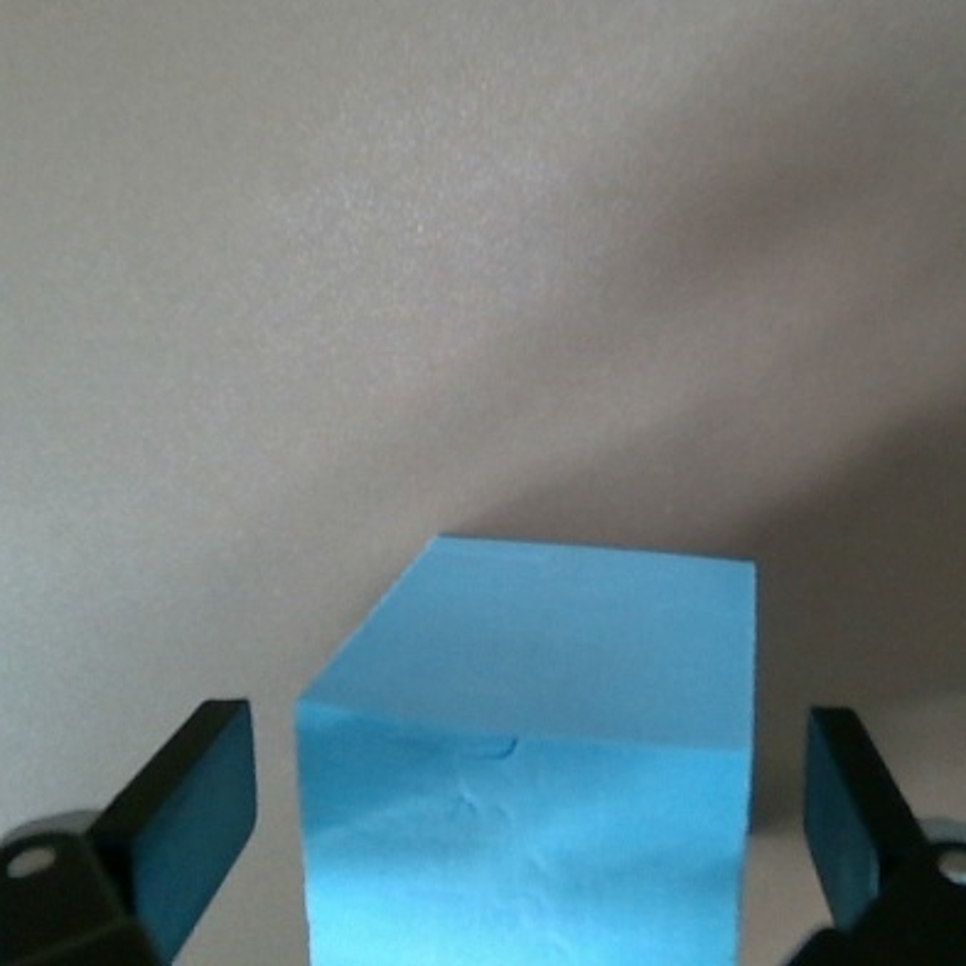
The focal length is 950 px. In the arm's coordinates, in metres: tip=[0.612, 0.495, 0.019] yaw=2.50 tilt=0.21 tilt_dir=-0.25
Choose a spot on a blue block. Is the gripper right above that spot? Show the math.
Blue block: pixel (527, 785)
Spot straight below the gripper: (538, 726)
Gap right in the picture ≈ 0.009 m
Gap up in the picture ≈ 0.016 m, ignoring height (the point only appears below the landing spot because of the viewpoint)
Picture right, in the arm's axes = (cos(yaw), sin(yaw)) = (cos(2.50), sin(2.50)) = (-0.801, 0.598)
Picture up, in the arm's axes = (-sin(yaw), cos(yaw)) = (-0.598, -0.801)
Move = gap right × picture right + gap up × picture up = 0.009 × (-0.801, 0.598) + 0.016 × (-0.598, -0.801) = (-0.017, -0.007) m
Goal = tip + move = (0.612, 0.495) + (-0.017, -0.007) = (0.595, 0.488) m
Distance to move = √((-0.017)² + (-0.007)²) = 0.018 m
Lined up (within 0.02 m)? 0.018 < 0.02, so yes
